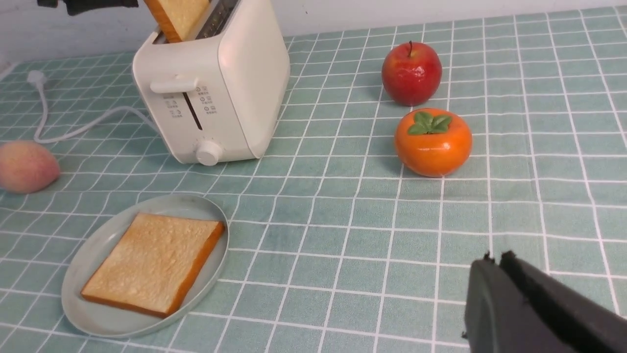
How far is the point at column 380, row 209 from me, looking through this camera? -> 49.2 cm
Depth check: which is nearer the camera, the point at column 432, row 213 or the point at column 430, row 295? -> the point at column 430, row 295
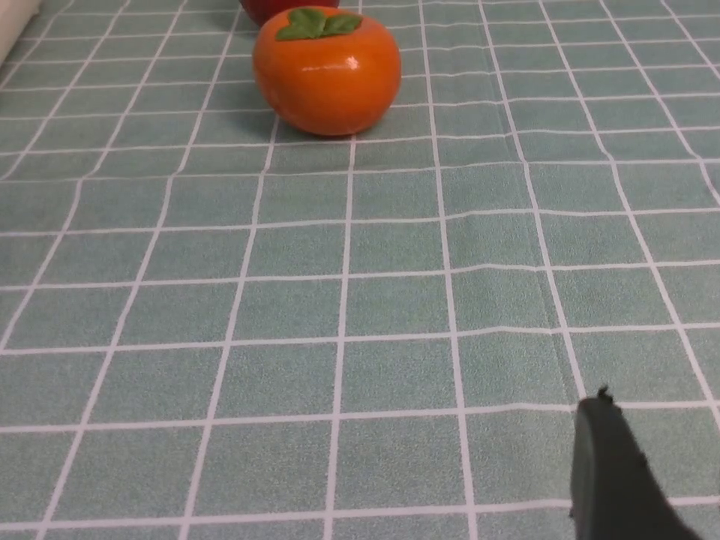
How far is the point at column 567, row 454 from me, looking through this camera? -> 23.7 cm
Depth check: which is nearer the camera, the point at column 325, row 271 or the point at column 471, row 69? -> the point at column 325, row 271
